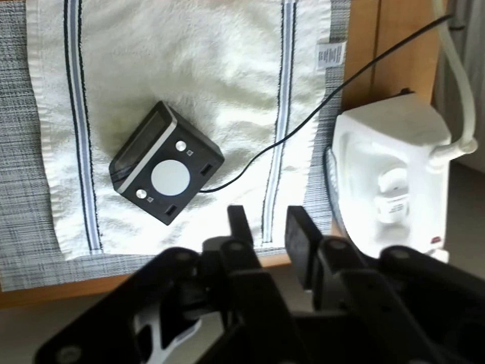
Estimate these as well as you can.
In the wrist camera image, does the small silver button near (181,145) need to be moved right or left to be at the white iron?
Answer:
Right
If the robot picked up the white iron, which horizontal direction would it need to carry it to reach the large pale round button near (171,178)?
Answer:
Left
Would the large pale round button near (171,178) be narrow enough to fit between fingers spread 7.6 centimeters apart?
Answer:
Yes
